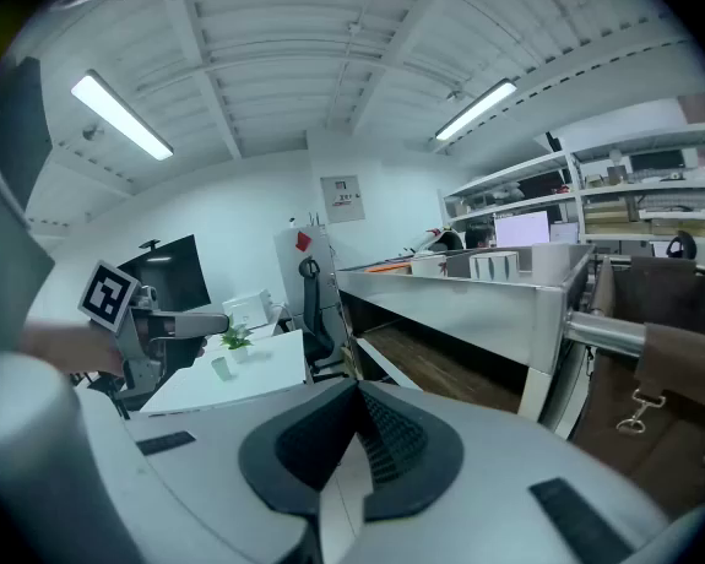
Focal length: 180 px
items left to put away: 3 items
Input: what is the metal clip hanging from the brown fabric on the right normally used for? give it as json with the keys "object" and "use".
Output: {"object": "metal clip", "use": "hooking or fastening things together"}
Input: Estimate, in the real 3D scene, the distance from the point at (x=416, y=161) to the point at (x=207, y=262). Report lengths in centimetres. Don't use digits.
Output: three hundred thirty-five centimetres
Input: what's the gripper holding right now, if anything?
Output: the gripper doesn't seem to be holding anything.
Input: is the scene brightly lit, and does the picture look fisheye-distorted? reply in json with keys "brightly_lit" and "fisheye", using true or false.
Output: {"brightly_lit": true, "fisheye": true}
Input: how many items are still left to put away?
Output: there are 3 items left to put away.
Input: What margin of depth does the point at (x=428, y=161) have over the point at (x=221, y=199)? Report lengths in centimetres. Don't use digits.
Output: seventy-seven centimetres
Input: If you stretched a string from the point at (x=428, y=161) straight to the cup at (x=221, y=368), how long would it be? Report lengths in centimetres. Don't use digits.
Output: three hundred sixty-seven centimetres
Input: Which one is closer to the lens, the point at (x=249, y=350) or the cup at (x=221, y=368), in this image?
Output: the cup at (x=221, y=368)
